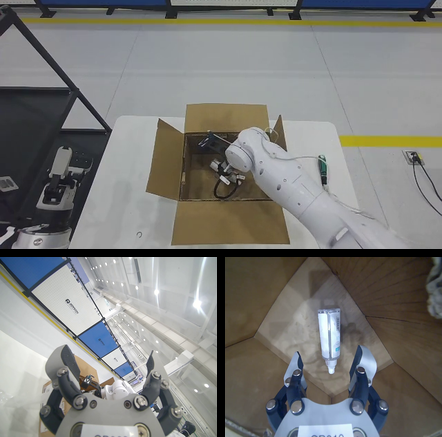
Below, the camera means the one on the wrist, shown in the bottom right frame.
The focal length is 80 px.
how far behind the white pump bottle @ 329,333, depth-wise, is the box floor @ 280,325?
approx. 3.3 cm

At what distance from the camera does the point at 351,311 appear?
approx. 17.2 cm

Distance of the point at 271,414 from the lens?
approx. 6.3 cm

what depth is the point at 309,364 at
approx. 22.3 cm

Can you tell how much farther the camera is from the point at 270,347 than from the point at 288,284?
approx. 5.2 cm

What's the camera depth reading for the point at 347,390?
approx. 25.7 cm

Tell me the distance from the viewpoint to the point at 269,324.
approx. 18.0 cm

For the log: distance between the white pump bottle @ 329,333 and the point at 270,347?
approx. 16.4 cm

